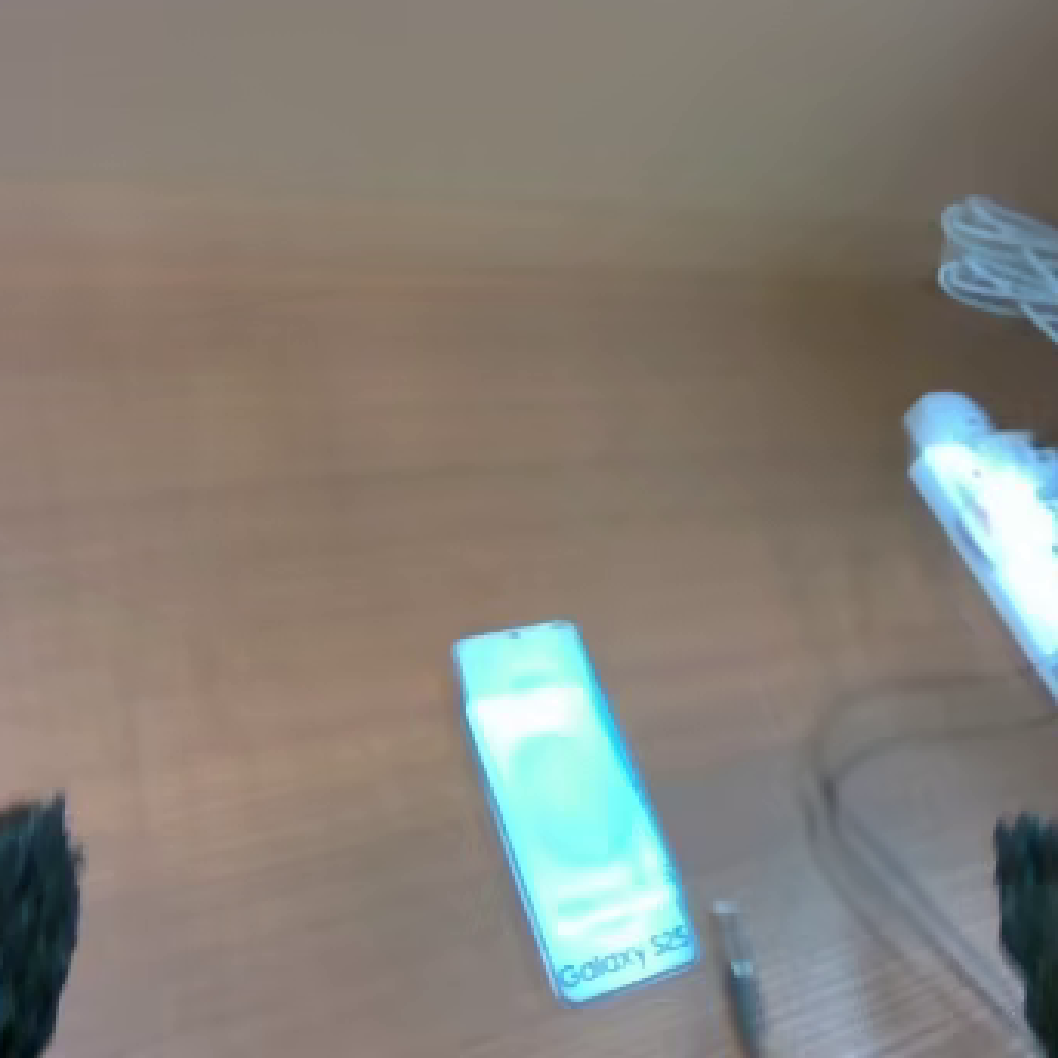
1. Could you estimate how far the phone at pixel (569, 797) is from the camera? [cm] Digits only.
46.4
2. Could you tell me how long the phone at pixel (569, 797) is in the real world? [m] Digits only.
0.172
